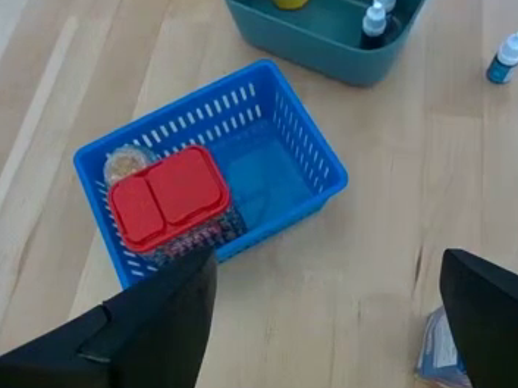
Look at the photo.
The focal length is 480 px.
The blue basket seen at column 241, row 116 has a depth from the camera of 14.4 in.
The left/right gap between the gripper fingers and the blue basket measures 1.7 in to the left.
